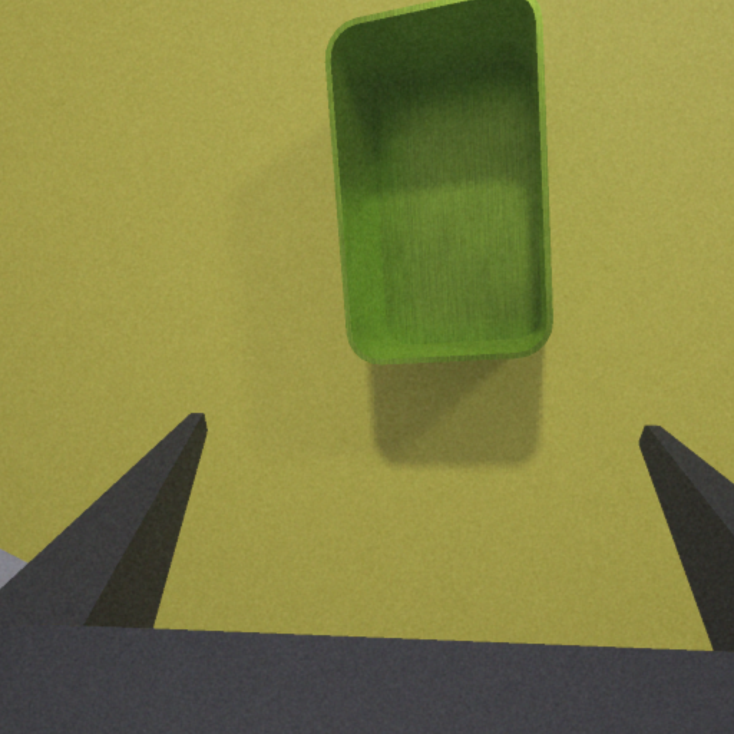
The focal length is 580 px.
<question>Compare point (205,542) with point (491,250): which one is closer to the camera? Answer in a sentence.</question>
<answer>Between point (205,542) and point (491,250), the lens is nearest to point (491,250).</answer>
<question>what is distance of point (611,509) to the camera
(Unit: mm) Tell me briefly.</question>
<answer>The range from the camera to point (611,509) is 342 mm.</answer>
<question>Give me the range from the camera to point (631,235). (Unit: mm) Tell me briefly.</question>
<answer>The scene depth at point (631,235) is 321 mm.</answer>
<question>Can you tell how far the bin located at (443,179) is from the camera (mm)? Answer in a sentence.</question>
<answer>Looking through the camera, the bin located at (443,179) is about 339 mm away.</answer>
